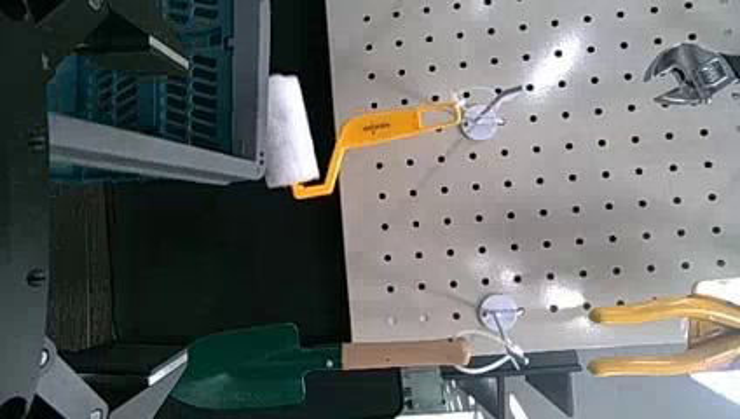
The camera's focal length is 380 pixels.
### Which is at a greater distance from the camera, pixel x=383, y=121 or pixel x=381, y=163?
Probably pixel x=381, y=163.

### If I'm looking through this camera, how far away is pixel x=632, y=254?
It's about 0.330 m away.

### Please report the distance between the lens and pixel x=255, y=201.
I'd estimate 0.390 m.

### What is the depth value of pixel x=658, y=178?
Maybe 0.331 m.

